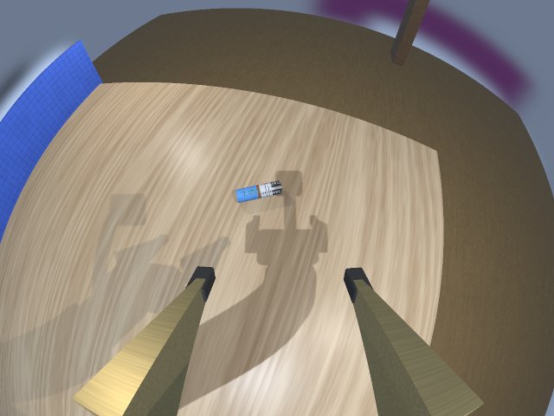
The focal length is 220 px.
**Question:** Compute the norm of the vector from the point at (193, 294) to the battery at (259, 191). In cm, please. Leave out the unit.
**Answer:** 25.9

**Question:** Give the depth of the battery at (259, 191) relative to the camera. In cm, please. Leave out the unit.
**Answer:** 33.1

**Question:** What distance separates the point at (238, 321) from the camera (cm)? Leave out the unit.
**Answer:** 27.1

